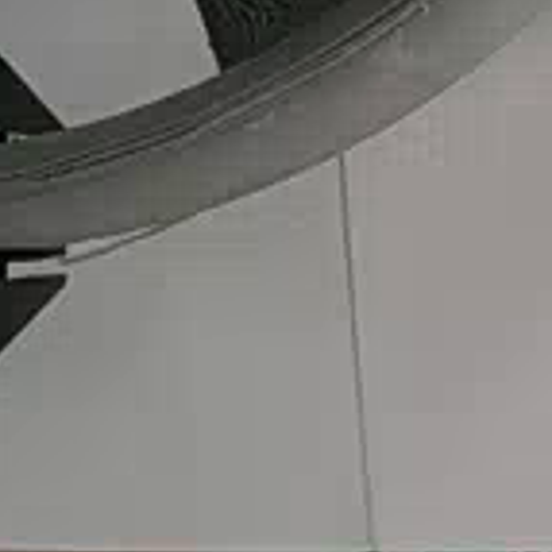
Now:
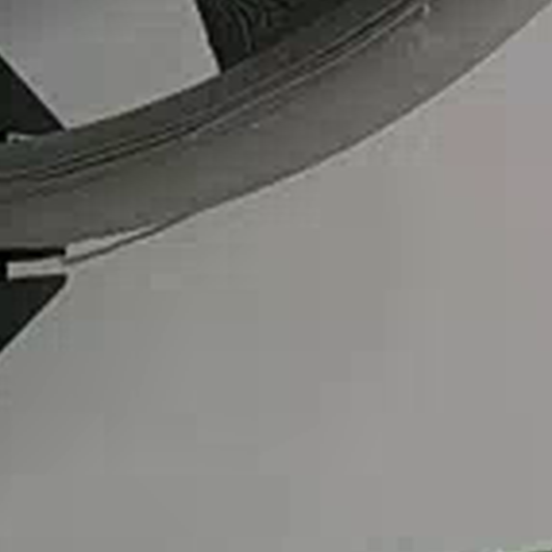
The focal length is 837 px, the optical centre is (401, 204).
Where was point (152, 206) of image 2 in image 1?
on the gripper
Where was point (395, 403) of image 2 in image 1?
out of view
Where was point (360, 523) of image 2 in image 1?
out of view
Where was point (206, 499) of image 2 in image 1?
out of view
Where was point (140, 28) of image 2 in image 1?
out of view
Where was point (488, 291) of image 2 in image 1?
out of view
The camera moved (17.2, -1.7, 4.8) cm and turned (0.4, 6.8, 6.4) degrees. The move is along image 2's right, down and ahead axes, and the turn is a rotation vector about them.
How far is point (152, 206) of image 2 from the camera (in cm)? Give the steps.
Match in image 1: it moves with the camera, so can't triangulate
Estimated depth: about 11.5 cm
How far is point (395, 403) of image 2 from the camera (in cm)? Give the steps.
Match in image 1: out of view, so can't triangulate
Estimated depth: about 33.0 cm
